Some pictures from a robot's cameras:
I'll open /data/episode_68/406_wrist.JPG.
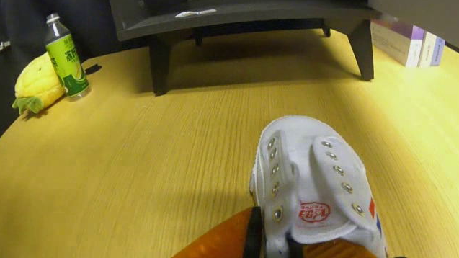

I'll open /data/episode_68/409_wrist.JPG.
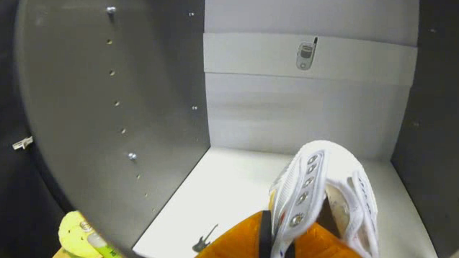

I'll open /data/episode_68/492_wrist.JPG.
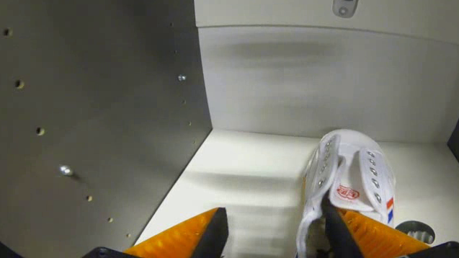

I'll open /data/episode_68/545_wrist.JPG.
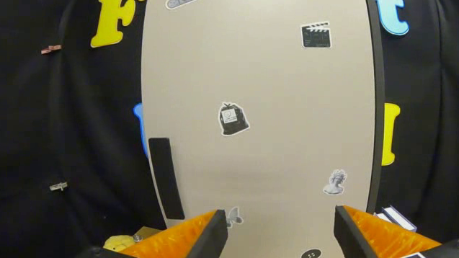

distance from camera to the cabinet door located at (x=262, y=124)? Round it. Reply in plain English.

29cm or so.

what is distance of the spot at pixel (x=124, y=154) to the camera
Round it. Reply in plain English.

Looks like 86cm.

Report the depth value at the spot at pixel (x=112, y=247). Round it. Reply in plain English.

The depth is 61cm.

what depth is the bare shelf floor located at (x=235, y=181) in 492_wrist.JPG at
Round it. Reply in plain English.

Looks like 23cm.

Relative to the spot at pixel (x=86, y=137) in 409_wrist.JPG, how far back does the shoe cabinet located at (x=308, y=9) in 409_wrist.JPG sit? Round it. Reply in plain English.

The shoe cabinet located at (x=308, y=9) in 409_wrist.JPG sits 12cm further back.

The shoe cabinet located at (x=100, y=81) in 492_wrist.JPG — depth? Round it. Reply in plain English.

Depth: 14cm.

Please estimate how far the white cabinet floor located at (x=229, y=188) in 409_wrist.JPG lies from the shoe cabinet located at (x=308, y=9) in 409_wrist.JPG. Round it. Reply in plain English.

It comes to 32cm.

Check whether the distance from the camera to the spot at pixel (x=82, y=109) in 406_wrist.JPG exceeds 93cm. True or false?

False

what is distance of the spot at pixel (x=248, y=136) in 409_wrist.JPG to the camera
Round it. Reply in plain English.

The spot at pixel (x=248, y=136) in 409_wrist.JPG sits about 41cm away.

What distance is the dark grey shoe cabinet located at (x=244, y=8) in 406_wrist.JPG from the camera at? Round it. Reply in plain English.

28cm from the camera.

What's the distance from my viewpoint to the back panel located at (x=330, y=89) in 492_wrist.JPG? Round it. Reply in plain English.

24cm or so.

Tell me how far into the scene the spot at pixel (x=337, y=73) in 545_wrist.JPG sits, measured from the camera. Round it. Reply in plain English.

I'd estimate 28cm.

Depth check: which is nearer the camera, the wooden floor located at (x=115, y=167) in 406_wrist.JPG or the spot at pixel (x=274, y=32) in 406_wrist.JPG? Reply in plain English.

It's the wooden floor located at (x=115, y=167) in 406_wrist.JPG.

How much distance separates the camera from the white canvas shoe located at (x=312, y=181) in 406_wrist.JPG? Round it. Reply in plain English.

Somewhere near 12cm.

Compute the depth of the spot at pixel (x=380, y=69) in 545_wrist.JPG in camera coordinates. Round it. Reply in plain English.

Looks like 28cm.

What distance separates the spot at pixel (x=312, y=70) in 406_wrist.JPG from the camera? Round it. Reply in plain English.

Estimated at 36cm.

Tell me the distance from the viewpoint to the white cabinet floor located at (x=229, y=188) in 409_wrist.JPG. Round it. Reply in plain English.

I'd estimate 32cm.

